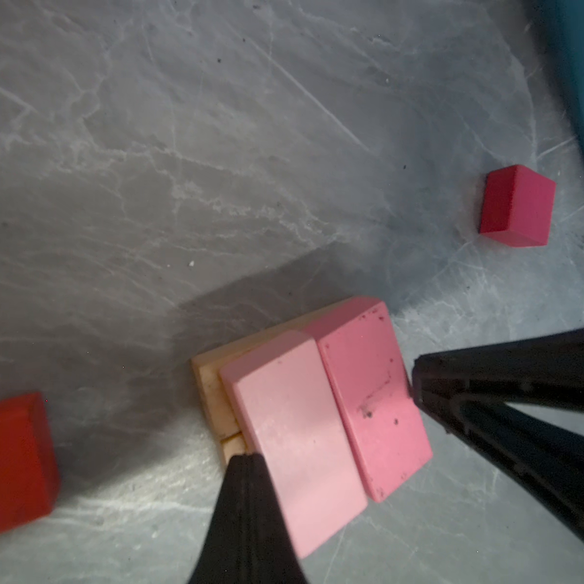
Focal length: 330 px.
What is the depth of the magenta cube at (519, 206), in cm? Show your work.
Physical size ≈ 3.3 cm
Opposite edges: (483, 201), (551, 211)
Size in pixels = √((551 - 483)² + (211 - 201)²) = 69 px
Distance = focal length · physical size / size in pixels = 330 · 3.3 / 69 = 15.8 cm
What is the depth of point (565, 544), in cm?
20.5
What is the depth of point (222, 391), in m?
0.107
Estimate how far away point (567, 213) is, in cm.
19.3
